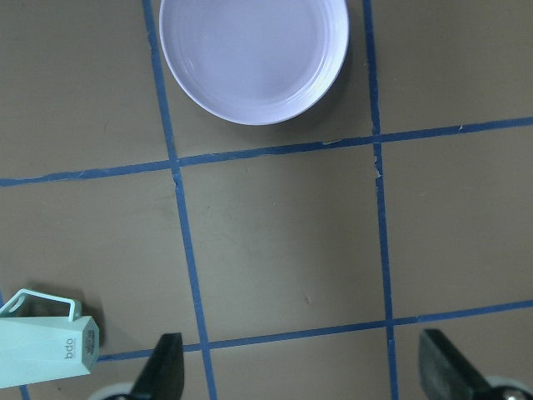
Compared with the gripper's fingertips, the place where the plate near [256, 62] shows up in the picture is higher.
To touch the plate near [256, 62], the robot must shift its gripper 29mm left, 182mm up and 298mm forward.
